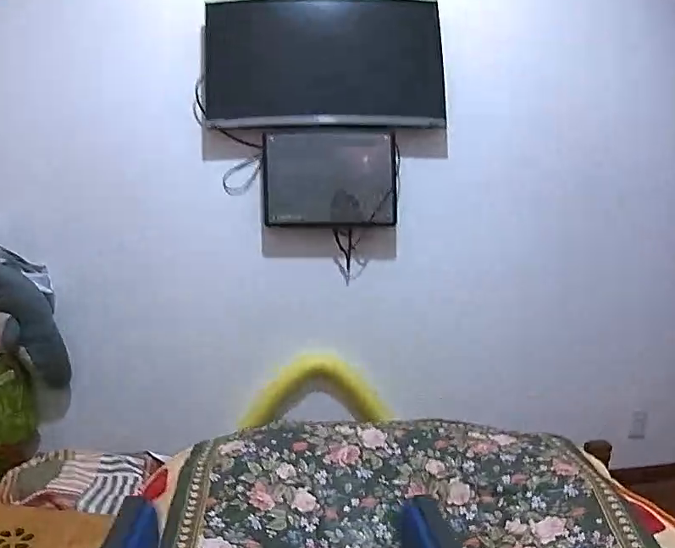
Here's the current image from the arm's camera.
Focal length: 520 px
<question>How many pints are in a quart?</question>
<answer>There are two pints in a quart.</answer>
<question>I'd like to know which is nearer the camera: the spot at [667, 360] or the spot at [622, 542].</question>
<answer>The spot at [622, 542]</answer>
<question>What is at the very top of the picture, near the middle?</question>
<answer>It is a flat-screen TV mounted on the wall.</answer>
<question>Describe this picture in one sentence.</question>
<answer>A room with a pale wall that has screens and loose cables on it, above a floral-patterned fabric and a curved yellow object, with some cloth items off to the left.</answer>
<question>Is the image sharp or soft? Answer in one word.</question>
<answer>Soft</answer>
